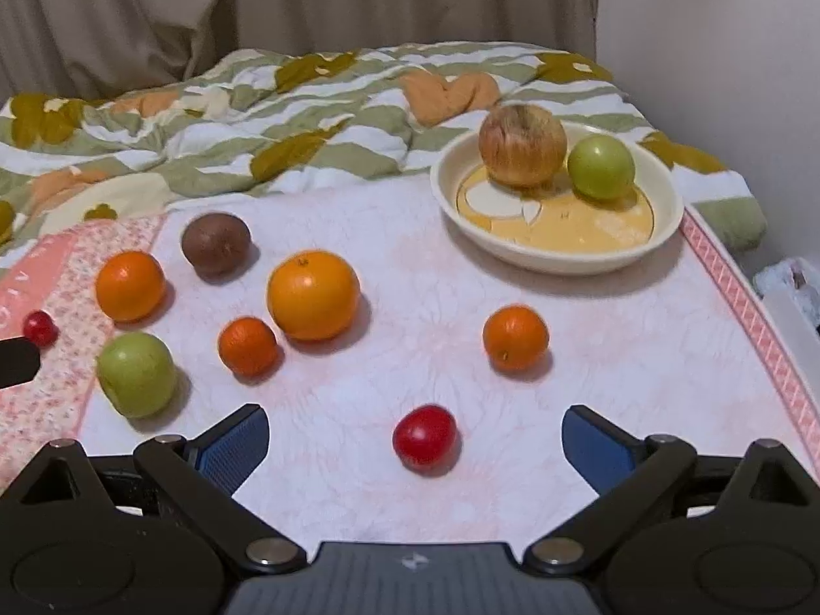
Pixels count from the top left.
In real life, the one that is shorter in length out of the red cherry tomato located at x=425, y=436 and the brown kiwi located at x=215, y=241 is the red cherry tomato.
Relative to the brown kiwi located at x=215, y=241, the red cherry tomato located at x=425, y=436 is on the right in the image.
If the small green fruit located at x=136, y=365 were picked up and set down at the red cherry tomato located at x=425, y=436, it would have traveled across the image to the right.
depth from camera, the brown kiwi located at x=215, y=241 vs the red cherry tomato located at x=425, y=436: farther
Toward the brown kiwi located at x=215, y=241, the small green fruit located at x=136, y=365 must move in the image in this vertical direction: up.
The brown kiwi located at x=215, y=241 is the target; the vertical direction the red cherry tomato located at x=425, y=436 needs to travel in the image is up.
